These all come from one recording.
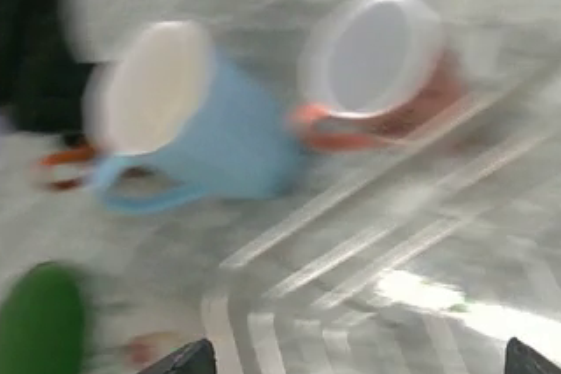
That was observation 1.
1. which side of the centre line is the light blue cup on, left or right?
left
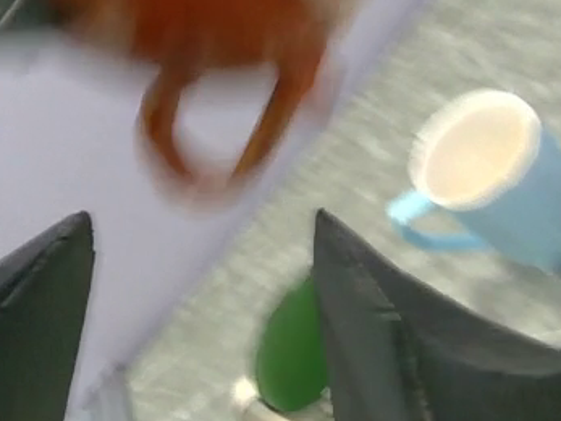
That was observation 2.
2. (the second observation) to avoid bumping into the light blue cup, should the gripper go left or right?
left
